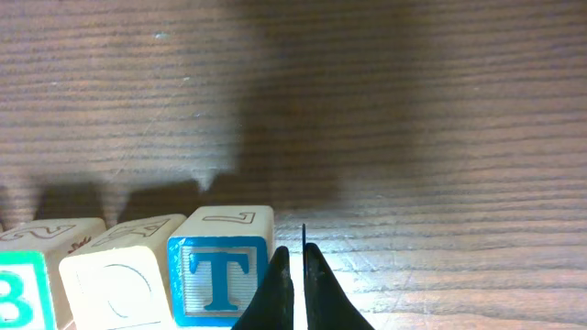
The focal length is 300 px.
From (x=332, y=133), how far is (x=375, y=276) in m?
0.059

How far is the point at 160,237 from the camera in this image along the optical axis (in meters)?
0.093

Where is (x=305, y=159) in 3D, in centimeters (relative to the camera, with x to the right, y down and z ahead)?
(0.6, -0.1, 11.2)

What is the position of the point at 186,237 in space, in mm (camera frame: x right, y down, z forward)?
(-30, 21, 84)

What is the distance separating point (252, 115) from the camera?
0.360 ft

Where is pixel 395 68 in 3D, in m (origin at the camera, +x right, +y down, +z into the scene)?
(0.038, -0.034, 0.107)

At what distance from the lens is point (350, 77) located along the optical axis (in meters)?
0.107

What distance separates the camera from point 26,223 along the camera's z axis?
11.6 cm

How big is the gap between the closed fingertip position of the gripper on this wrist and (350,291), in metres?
0.038

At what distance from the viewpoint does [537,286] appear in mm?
118

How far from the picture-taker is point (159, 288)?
0.279ft

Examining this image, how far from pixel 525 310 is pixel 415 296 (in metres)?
0.045

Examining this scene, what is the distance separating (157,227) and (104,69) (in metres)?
0.061

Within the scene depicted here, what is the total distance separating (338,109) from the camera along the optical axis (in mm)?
109

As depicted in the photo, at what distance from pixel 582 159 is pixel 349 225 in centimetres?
9.0

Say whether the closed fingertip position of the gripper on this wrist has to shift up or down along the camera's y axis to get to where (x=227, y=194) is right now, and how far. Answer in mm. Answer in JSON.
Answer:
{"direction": "up", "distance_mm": 23}

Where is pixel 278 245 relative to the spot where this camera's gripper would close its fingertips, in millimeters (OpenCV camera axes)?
(-5, -3, 21)

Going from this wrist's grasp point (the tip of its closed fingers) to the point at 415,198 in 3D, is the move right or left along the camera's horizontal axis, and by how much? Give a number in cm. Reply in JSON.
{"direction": "right", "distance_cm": 4.8}

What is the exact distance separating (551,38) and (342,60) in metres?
0.074

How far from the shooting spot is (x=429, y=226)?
115 mm

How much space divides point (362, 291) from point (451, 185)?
0.178 ft

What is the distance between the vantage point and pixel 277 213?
0.115m
